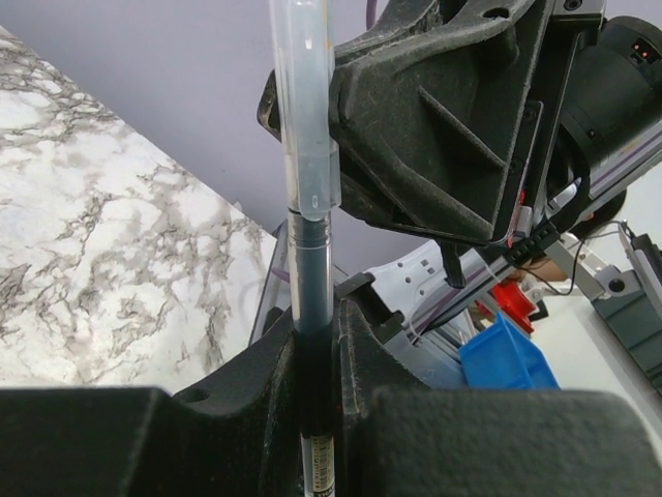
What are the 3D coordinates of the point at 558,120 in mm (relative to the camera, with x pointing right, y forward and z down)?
(80, 155, -45)

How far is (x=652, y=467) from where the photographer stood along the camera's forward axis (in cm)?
3.1

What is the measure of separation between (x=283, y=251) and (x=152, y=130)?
252 millimetres

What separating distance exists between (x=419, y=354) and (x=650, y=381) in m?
1.85

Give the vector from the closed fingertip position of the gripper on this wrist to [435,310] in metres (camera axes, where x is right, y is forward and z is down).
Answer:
(0.183, 0.611, 0.085)

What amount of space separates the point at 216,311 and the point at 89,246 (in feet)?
0.46

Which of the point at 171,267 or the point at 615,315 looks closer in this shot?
the point at 171,267

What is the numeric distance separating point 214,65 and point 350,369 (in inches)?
23.54

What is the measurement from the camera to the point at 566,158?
0.766 ft

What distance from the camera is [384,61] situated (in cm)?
9.2

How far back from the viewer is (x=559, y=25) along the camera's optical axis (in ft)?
0.52

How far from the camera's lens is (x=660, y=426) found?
1873 millimetres

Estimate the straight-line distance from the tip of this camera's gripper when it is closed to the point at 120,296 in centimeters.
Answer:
31.9

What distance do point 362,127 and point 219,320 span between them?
16.59 inches

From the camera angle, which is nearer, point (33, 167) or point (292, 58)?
point (292, 58)

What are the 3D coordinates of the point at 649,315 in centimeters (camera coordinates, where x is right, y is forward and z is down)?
(158.0, 215.8, 33.1)

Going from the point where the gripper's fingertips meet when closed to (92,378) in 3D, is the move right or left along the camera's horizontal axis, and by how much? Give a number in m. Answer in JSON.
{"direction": "left", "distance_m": 0.176}

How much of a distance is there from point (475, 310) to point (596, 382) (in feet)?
4.54

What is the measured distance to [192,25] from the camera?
57.5cm

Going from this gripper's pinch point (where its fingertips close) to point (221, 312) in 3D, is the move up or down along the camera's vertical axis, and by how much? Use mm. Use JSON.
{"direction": "down", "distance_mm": 49}

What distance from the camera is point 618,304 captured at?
2317mm

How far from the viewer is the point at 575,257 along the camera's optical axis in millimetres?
720

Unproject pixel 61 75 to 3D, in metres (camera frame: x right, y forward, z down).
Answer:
(-0.337, 0.568, -0.217)

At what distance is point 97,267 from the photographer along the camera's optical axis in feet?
1.34

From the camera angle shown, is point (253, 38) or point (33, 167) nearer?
point (33, 167)

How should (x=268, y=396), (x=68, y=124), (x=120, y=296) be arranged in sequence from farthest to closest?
1. (x=68, y=124)
2. (x=120, y=296)
3. (x=268, y=396)

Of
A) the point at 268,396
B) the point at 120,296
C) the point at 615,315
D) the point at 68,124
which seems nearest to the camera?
the point at 268,396
